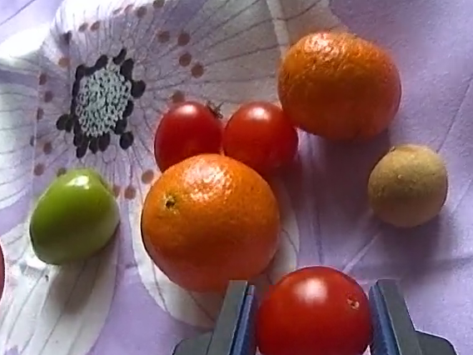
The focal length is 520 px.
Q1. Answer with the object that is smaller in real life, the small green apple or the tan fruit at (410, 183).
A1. tan fruit

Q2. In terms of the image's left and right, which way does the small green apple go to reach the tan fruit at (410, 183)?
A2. right

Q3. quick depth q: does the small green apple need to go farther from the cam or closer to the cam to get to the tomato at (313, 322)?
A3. closer

